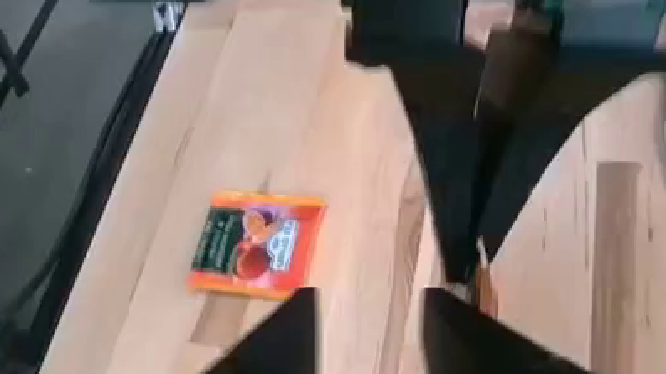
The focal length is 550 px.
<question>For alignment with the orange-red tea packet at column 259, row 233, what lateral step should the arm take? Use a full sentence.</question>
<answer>The lateral shift required before the jaws line up with the orange-red tea packet at column 259, row 233 is 5 cm left.</answer>
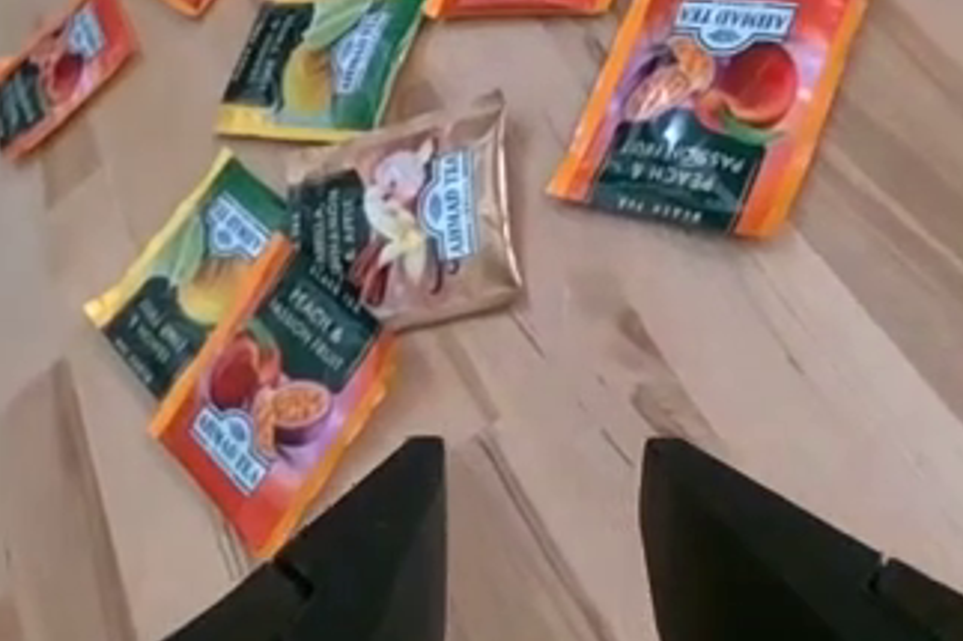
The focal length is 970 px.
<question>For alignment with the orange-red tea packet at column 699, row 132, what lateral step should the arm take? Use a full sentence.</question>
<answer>The lateral shift required before the jaws line up with the orange-red tea packet at column 699, row 132 is 5 cm right.</answer>
